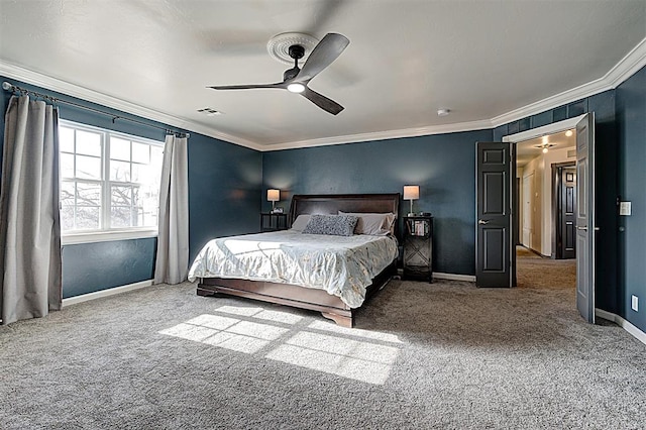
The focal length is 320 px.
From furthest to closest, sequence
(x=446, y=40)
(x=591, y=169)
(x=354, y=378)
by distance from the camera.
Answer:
(x=591, y=169), (x=446, y=40), (x=354, y=378)

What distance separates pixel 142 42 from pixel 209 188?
3.10 meters

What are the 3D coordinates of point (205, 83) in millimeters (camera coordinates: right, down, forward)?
(-1302, -1459, 3545)

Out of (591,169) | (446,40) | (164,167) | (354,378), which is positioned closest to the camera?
(354,378)

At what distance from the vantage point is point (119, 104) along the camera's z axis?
4.13 m

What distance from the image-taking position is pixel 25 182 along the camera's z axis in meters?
3.22

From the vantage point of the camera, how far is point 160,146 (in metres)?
4.80

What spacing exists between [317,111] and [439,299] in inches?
118

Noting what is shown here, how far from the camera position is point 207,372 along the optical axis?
2178 millimetres

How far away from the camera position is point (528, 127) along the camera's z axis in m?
4.40

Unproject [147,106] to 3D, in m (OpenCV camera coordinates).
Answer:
(-2.40, -1.48, 4.38)

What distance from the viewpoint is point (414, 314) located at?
3.39 metres

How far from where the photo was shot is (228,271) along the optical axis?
3.81 metres

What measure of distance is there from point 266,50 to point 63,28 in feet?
5.13

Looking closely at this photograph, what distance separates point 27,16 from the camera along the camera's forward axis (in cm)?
234

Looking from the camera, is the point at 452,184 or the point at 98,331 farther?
the point at 452,184

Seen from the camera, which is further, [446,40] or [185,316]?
[185,316]

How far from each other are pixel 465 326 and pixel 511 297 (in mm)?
1478

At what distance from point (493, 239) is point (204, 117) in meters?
4.67

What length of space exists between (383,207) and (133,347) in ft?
13.6

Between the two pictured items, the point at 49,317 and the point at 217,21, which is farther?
the point at 49,317

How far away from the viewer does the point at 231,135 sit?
594 cm

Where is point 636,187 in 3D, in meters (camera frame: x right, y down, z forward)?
(2.85, -0.25, 2.91)
